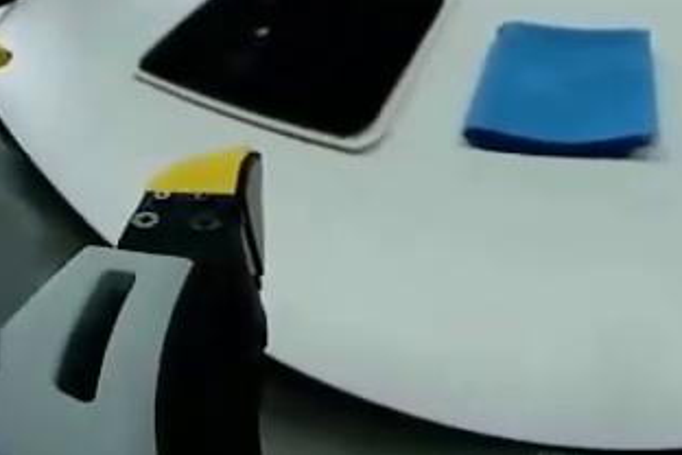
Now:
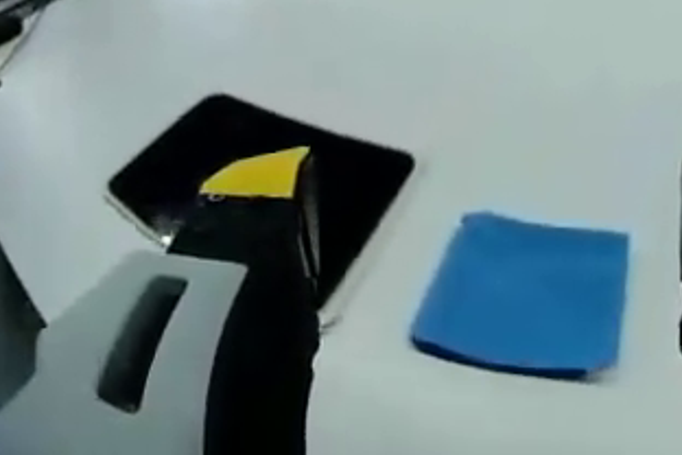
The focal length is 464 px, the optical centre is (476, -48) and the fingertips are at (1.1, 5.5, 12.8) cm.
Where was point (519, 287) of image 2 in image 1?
[558, 77]
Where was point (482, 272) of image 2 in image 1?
[523, 69]
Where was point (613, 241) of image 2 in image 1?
[636, 36]
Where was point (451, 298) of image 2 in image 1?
[498, 92]
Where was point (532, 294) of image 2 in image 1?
[571, 81]
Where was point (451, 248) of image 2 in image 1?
[491, 54]
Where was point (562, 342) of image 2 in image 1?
[604, 118]
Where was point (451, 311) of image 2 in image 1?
[499, 102]
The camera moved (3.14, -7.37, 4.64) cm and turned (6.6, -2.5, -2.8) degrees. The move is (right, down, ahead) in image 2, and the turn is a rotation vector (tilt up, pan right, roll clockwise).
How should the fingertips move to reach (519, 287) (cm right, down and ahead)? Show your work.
Same point in image 1: (558, 77)
Lens distortion: too large to triangulate
Depth: about 19.6 cm
Right of the camera: about 2.2 cm
Down from the camera: about 17.6 cm
Offset = (right, down, depth) - fingertips = (2.2, 17.6, 19.6) - (1.1, 5.5, 12.8) = (1.1, 12.1, 6.8) cm
If I closed now, would that point be between the fingertips? no
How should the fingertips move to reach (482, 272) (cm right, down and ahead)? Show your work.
Same point in image 1: (523, 69)
Lens distortion: too large to triangulate
Depth: about 20.7 cm
Right of the camera: about 0.3 cm
Down from the camera: about 17.3 cm
Offset = (right, down, depth) - fingertips = (0.3, 17.3, 20.7) - (1.1, 5.5, 12.8) = (-0.8, 11.8, 7.9) cm
If I closed now, would that point be between the fingertips? no
